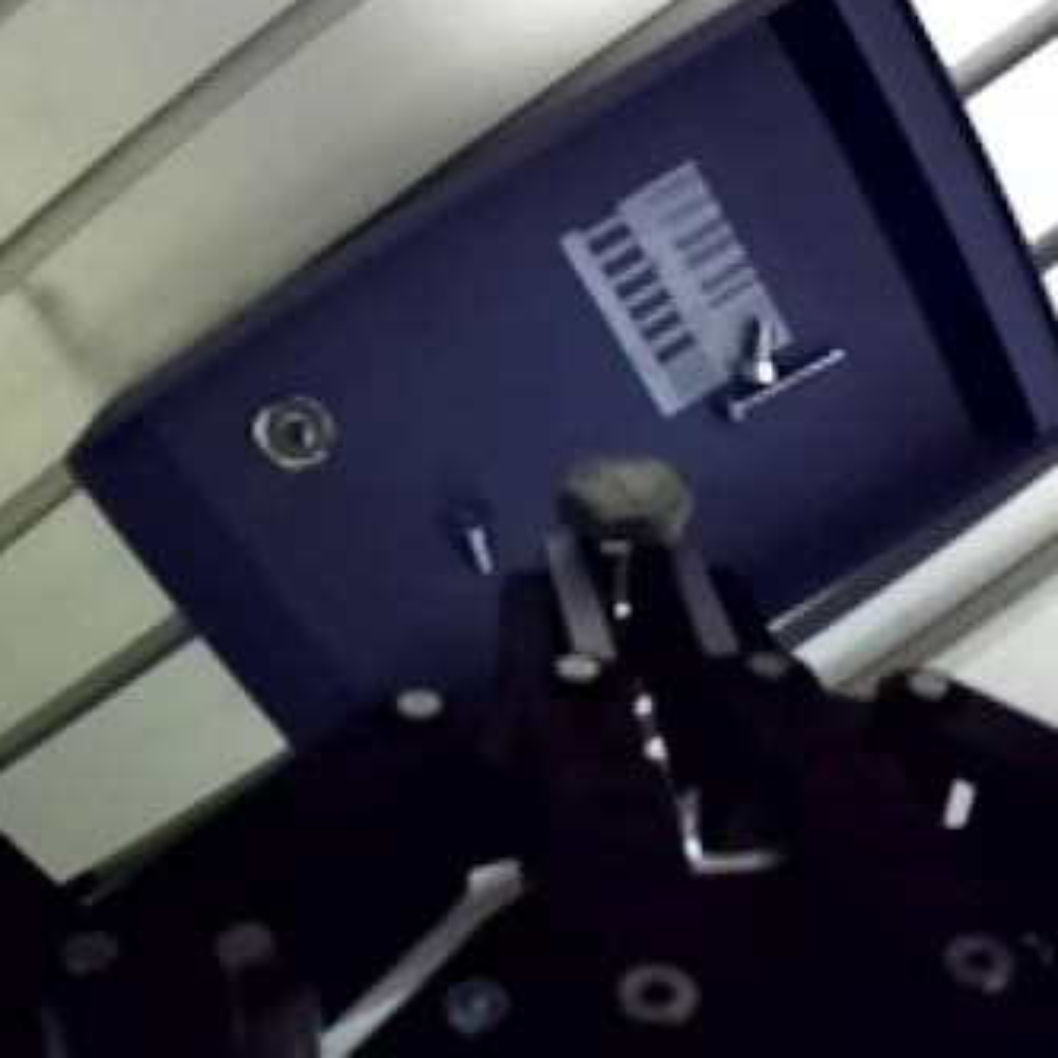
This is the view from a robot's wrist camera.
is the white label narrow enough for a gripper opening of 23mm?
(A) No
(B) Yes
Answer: (A) No
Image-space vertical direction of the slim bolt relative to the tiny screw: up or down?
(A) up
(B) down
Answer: (A) up
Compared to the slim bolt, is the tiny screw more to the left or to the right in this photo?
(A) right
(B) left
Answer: (B) left
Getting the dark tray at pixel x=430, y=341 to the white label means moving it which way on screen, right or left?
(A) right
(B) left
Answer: (A) right
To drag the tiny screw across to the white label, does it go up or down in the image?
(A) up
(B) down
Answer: (A) up
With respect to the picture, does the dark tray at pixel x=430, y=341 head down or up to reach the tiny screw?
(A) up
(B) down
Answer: (B) down
